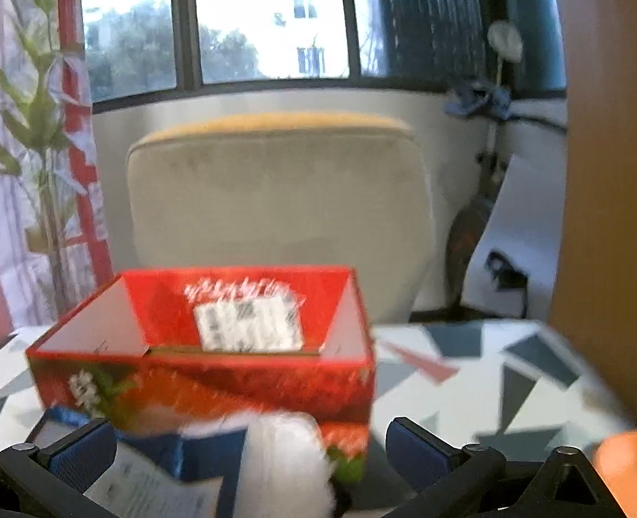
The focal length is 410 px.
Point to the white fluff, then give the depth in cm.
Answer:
(288,469), 21.6 cm

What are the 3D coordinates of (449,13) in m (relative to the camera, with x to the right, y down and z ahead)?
(0.699, -1.248, 1.760)

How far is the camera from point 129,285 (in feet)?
1.674

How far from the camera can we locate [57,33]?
28.04 inches

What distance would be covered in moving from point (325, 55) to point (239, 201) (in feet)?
4.910

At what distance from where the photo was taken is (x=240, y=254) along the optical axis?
0.577 meters

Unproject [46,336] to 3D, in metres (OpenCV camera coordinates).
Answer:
(-0.260, 0.068, 0.334)

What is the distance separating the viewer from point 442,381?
1.610ft

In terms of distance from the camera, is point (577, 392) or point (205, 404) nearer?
point (205, 404)

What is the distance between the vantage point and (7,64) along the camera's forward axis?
57.0cm

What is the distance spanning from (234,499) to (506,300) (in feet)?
3.723

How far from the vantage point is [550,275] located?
110.5 cm

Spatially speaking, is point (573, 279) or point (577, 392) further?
point (573, 279)

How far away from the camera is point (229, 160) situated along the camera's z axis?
500 mm

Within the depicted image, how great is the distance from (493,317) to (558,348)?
818 mm

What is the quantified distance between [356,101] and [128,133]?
0.977 m

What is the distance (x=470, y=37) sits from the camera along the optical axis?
1.801 m

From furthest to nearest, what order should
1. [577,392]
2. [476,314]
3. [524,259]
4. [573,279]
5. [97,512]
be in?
[476,314] > [524,259] > [573,279] > [577,392] > [97,512]
